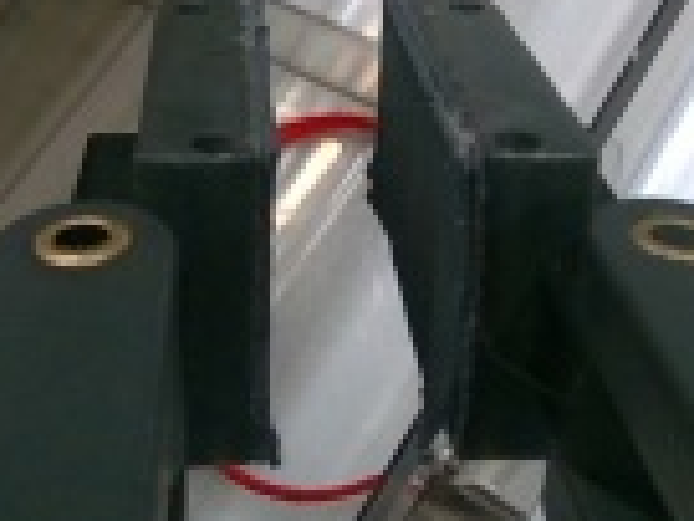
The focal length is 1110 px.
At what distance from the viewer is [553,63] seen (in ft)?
0.527

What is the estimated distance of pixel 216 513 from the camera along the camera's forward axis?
0.465ft

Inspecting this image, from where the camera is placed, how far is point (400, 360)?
146mm

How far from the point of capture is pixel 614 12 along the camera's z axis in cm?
16.3

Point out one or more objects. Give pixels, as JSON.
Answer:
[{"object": "thin red ring", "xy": [324, 130]}]

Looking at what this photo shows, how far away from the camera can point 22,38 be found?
13.7 centimetres

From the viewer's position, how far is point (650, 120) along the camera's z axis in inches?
5.99

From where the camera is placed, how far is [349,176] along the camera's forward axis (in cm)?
15.9

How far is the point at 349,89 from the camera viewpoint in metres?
0.165

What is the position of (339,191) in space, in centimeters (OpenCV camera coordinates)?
(-0.1, -1.0, 15.9)
